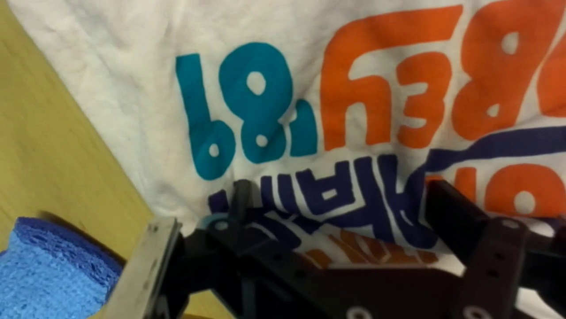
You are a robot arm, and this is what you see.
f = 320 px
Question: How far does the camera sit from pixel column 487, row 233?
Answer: 108 millimeters

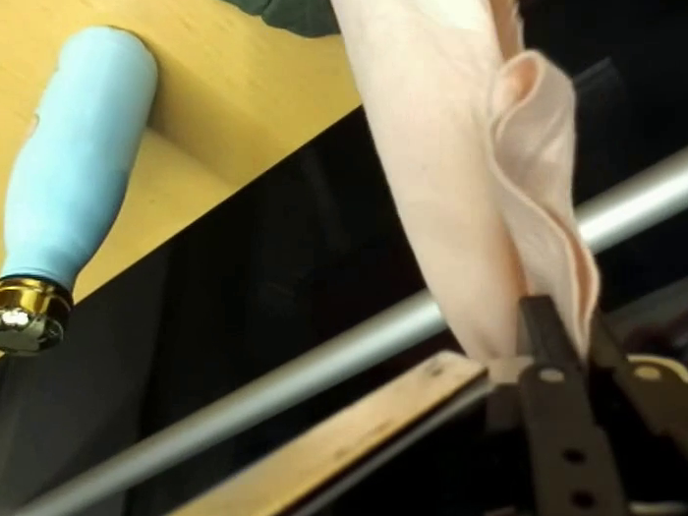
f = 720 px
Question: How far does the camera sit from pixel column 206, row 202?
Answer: 701 millimeters

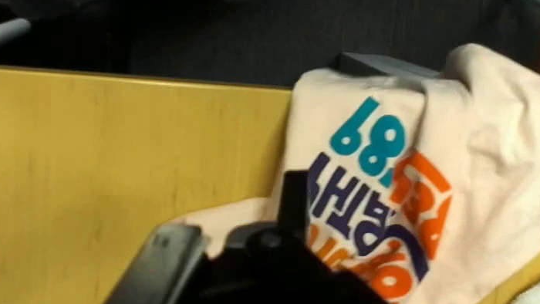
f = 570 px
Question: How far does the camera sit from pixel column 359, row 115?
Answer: 445 millimeters

